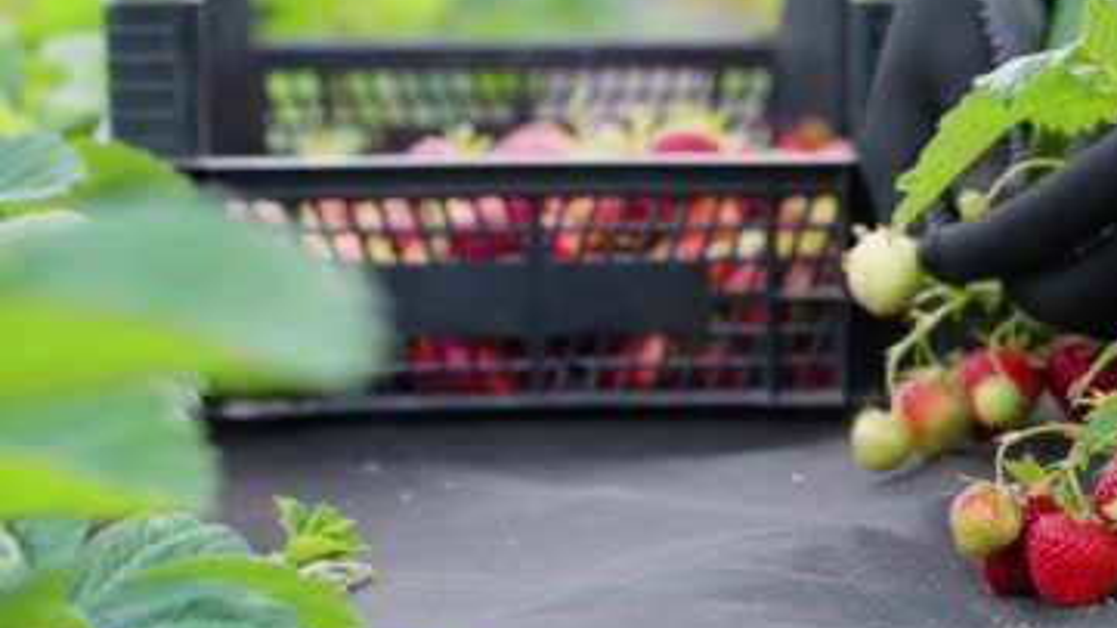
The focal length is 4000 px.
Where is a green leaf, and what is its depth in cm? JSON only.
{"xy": [190, 620], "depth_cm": 119.3}
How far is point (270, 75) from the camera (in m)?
2.271
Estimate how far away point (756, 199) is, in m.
1.818
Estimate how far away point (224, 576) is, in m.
1.209
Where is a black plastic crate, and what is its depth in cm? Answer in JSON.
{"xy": [524, 221], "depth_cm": 183.7}
